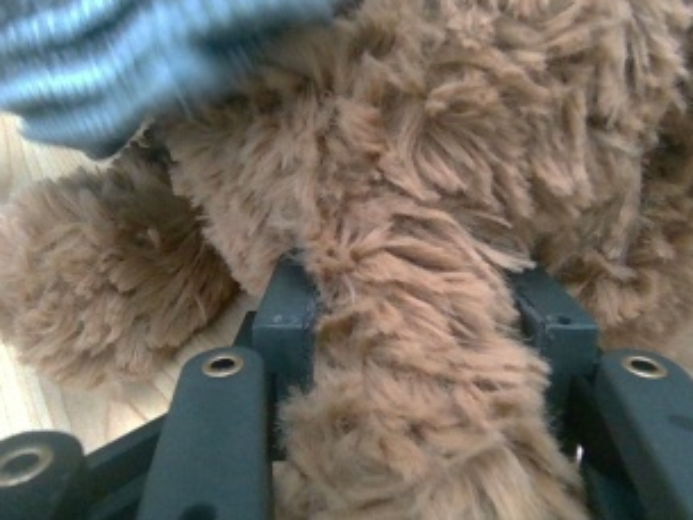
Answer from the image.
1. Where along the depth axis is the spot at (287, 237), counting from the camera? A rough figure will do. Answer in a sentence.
Looking through the camera, the spot at (287, 237) is about 9 cm away.
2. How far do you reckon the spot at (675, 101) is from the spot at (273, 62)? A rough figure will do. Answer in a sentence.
The estimated distance from the spot at (273, 62) to the spot at (675, 101) is 7 cm.
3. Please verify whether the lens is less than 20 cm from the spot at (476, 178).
Yes.
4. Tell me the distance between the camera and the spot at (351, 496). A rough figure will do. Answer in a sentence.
In this image, the depth of the spot at (351, 496) is roughly 6 cm.
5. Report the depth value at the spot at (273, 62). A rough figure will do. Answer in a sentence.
In camera coordinates, the spot at (273, 62) has a depth of 8 cm.
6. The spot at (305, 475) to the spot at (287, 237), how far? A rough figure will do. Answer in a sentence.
The spot at (305, 475) and the spot at (287, 237) sit about 4 cm from each other.
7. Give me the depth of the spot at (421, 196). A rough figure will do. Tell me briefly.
The spot at (421, 196) is at a depth of 8 cm.
